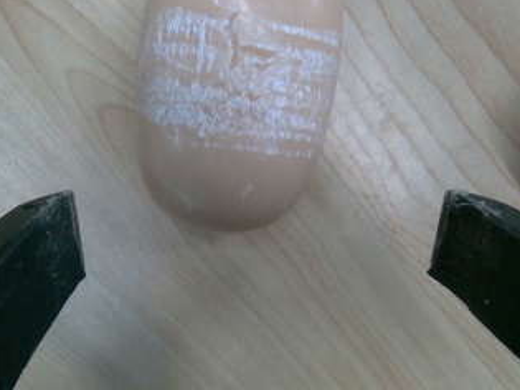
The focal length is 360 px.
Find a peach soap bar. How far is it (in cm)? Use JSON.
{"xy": [240, 101], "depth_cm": 9.4}
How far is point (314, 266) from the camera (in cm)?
13.8
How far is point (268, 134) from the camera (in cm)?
9.7
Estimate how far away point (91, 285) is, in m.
0.14
